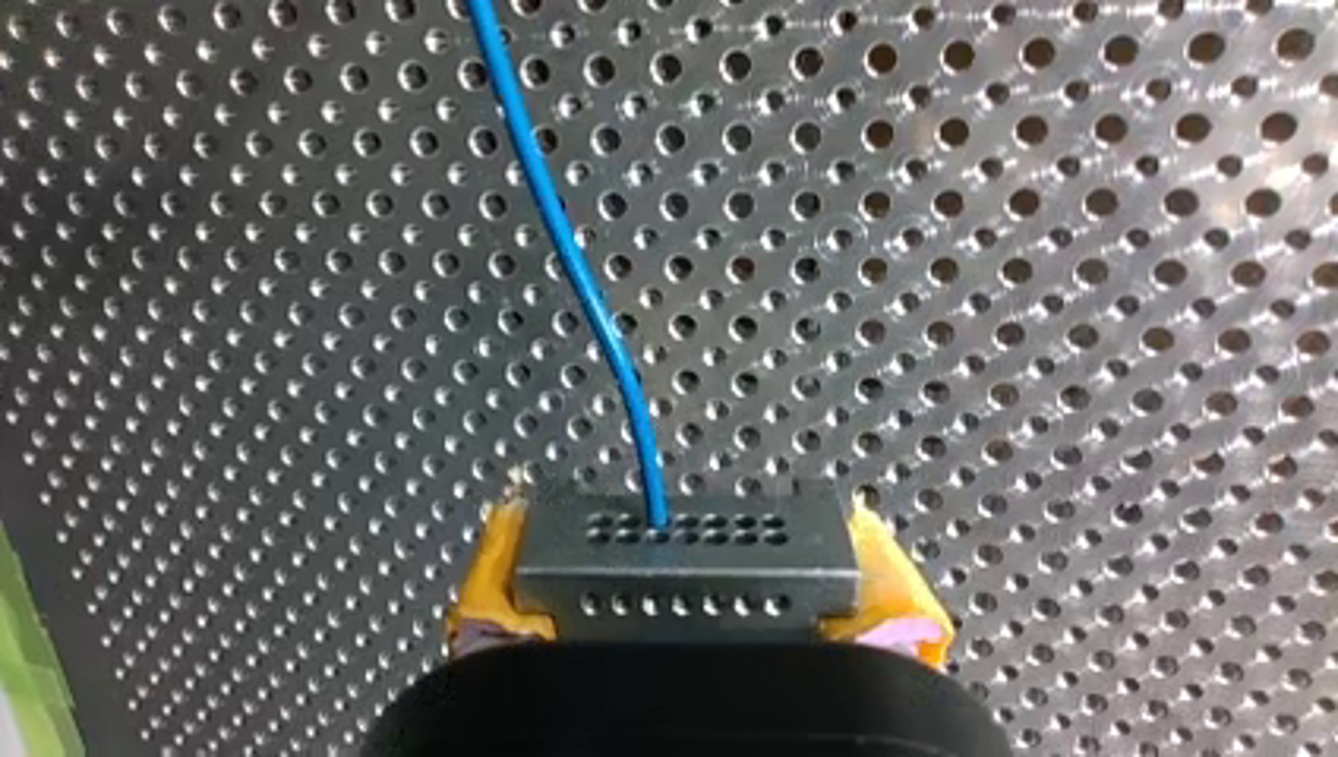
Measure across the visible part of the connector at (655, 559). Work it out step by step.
Actual size ≈ 4.0 cm
Edge pixels: (519, 559), (853, 559)
Apparent size = 853 - 519 = 334 px
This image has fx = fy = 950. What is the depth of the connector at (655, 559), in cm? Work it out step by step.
Distance from the camera = focal length * actual size / apparent size = 950 * 4.0 / 334 = 11.4 cm
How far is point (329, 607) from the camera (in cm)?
40.5
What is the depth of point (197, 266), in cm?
34.4
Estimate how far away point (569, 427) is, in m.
0.336
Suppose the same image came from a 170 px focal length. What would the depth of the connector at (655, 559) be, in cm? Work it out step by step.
Distance from the camera = focal length * actual size / apparent size = 170 * 4.0 / 334 = 2.0 cm
